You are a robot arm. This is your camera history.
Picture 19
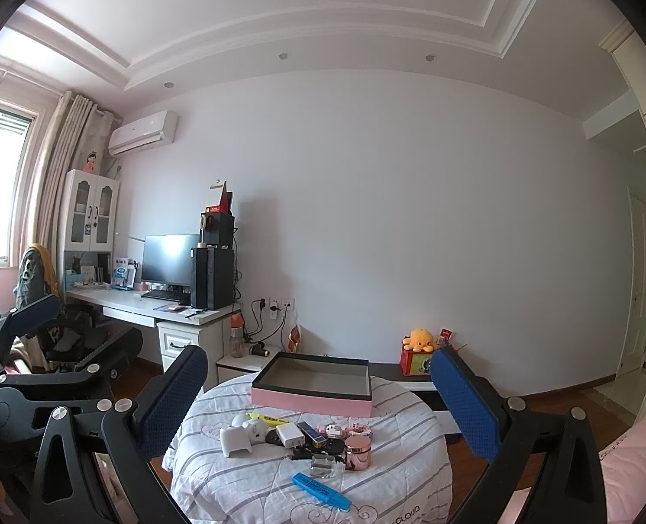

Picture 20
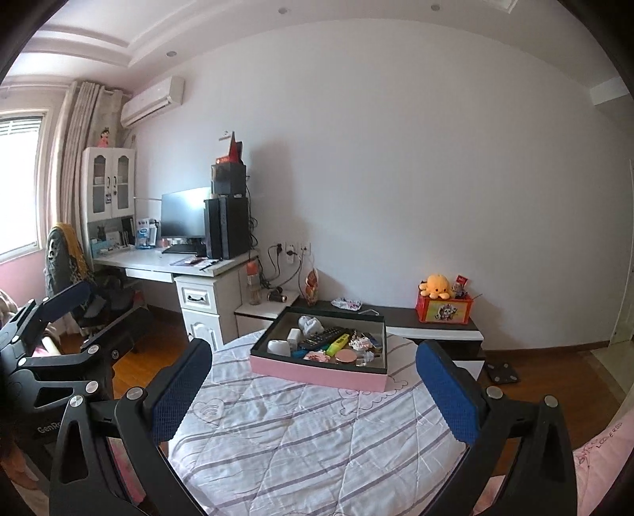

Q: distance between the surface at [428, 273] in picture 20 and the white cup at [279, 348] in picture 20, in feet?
4.1ft

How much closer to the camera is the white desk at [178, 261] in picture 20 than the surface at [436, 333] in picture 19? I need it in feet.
0.8ft

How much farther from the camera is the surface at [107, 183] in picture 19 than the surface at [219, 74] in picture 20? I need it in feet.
1.3ft

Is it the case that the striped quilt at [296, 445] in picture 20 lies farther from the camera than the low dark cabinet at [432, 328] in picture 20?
No

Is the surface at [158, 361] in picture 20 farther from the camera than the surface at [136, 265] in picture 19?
No

